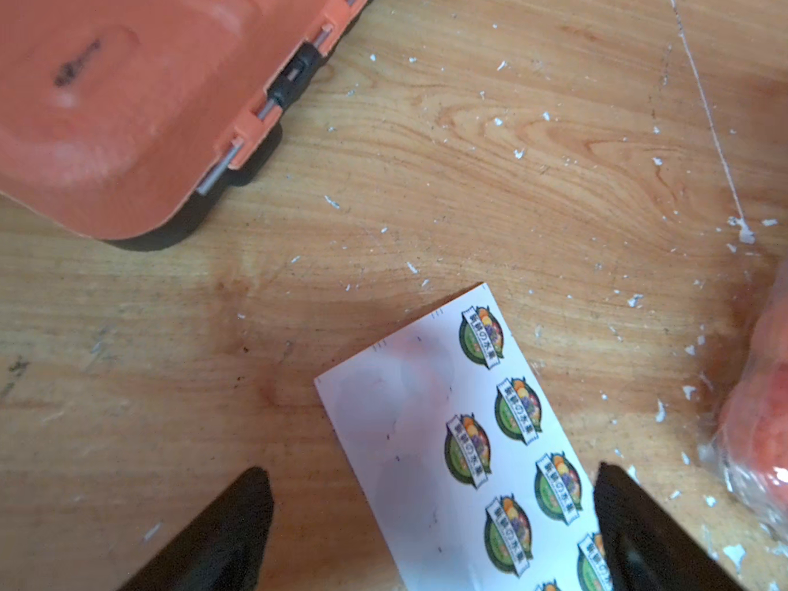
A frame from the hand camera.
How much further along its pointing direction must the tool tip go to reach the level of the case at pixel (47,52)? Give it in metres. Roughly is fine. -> 0.04 m.
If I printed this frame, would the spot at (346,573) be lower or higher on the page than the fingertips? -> Lower.
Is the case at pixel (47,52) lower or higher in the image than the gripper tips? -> Higher.
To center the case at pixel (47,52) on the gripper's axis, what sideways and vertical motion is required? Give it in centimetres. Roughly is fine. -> Left: 9 cm / up: 9 cm.
